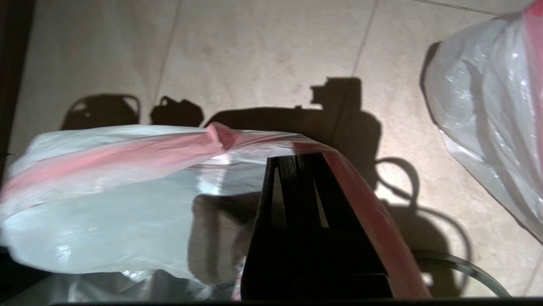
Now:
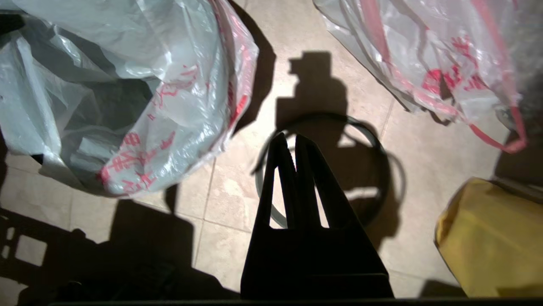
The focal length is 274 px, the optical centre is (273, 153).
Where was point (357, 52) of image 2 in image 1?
[496, 187]
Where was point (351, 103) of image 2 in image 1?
[476, 248]
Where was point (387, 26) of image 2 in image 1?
out of view
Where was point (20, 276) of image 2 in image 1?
out of view
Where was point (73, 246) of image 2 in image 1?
out of view
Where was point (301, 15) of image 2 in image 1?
[412, 130]
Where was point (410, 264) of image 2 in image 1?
out of view
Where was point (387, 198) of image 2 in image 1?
out of view
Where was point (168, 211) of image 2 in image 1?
out of view
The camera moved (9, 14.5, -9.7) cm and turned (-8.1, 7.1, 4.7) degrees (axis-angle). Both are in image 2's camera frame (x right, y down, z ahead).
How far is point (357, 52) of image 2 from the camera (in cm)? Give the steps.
Match in image 1: (496, 187)
Lens distortion: small
Without the rotation = (496, 187) rotated by (8.1, -7.1, -4.7) degrees = (444, 131)
Disparity in x = 444 - 357 = 87 px
Pixels from centre = 444 - 273 = 171 px
Depth = (focal length * move right - pixels from centre * move ahead) / disparity = (274 * 9 - 171 * (-9.7)) / 87 = (2466 - (-1658.7)) / 87 = 4124.7 / 87 = 47.4 cm
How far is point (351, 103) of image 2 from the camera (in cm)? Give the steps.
Match in image 1: (476, 248)
Lens distortion: small
Without the rotation = (476, 248) rotated by (8.1, -7.1, -4.7) degrees = (427, 187)
Disparity in y = 187 - 103 = 84 px
Pixels from centre = 187 - 153 = 34 px
Depth = (focal length * move down - pixels from centre * move ahead) / disparity = (274 * 14.5 - 34 * (-9.7)) / 84 = (3973 - (-329.8)) / 84 = 4302.8 / 84 = 51.2 cm
